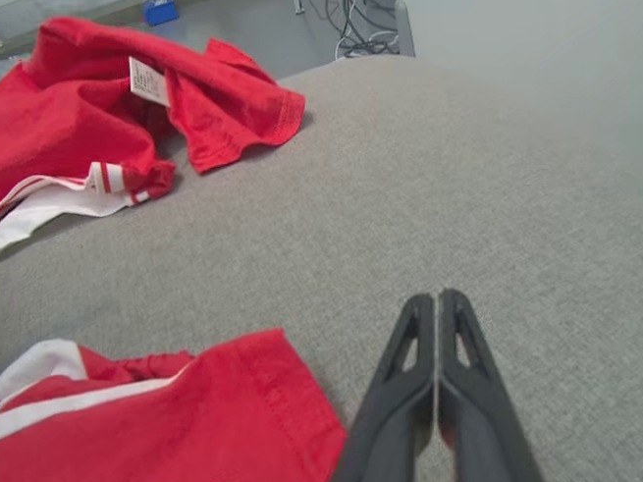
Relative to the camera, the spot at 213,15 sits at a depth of 244.1 cm.
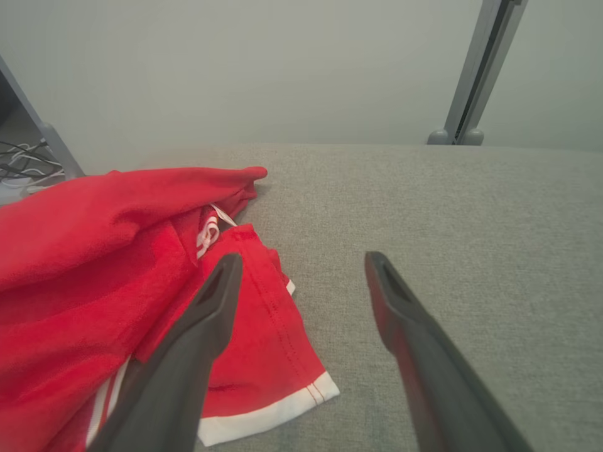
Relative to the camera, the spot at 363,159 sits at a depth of 38.5 cm.
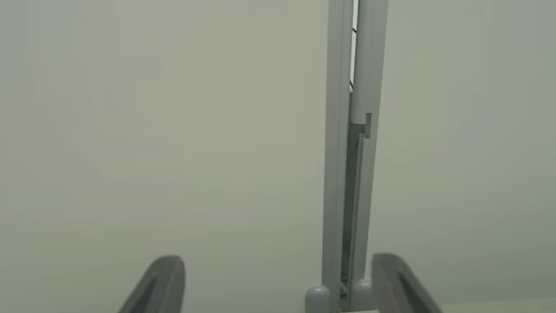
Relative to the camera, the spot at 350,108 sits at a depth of 65.6 cm.
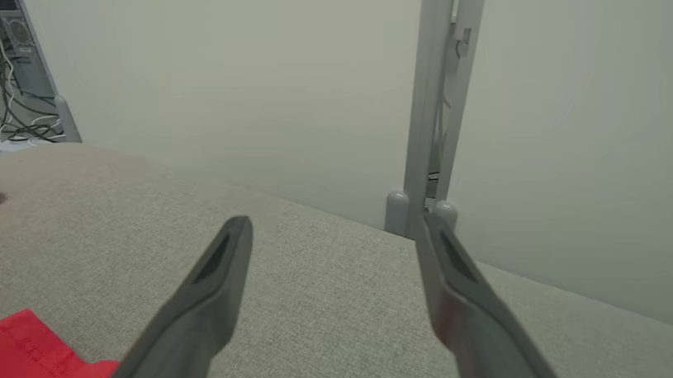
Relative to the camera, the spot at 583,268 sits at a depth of 58.7 cm.
